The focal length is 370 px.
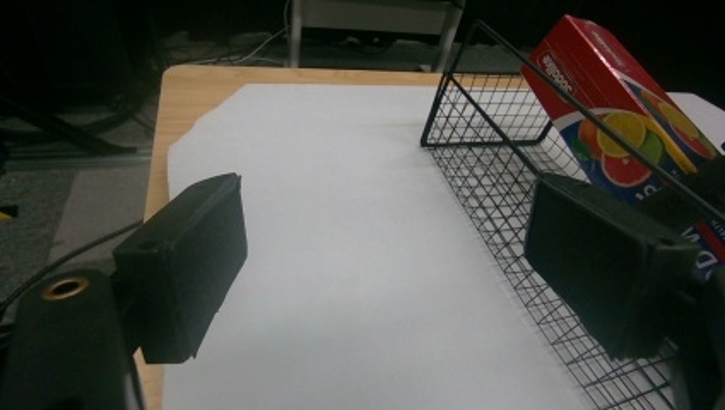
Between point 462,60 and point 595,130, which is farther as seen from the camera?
point 462,60

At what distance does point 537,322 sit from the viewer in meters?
0.238

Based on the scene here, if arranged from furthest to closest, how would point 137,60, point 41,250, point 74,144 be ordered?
point 137,60, point 74,144, point 41,250

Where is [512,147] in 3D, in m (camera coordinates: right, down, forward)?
(0.099, -0.037, 0.241)

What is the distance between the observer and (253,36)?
6.689ft

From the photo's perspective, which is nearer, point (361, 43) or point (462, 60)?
point (361, 43)

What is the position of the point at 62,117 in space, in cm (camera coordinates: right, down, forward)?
(-105.0, -30.7, 129.1)

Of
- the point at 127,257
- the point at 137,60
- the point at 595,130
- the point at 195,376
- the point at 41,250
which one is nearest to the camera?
the point at 127,257

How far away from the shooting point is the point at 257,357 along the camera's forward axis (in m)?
0.192

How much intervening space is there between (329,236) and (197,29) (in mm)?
2093

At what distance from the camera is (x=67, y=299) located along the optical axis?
59 mm

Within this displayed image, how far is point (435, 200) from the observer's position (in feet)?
1.004

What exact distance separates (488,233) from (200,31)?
2.117m

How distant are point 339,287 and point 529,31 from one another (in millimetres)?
2758

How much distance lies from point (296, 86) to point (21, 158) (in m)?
1.197

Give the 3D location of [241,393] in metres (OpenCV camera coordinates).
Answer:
(-0.058, 0.092, 0.178)

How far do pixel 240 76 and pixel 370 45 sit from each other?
1.913m

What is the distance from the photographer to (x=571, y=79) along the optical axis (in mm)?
282

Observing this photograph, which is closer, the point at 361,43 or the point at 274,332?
the point at 274,332

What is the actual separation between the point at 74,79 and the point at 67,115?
13.5cm

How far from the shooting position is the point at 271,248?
0.796 ft

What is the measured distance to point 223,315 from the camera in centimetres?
20.5

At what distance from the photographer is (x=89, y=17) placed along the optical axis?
1.149 metres
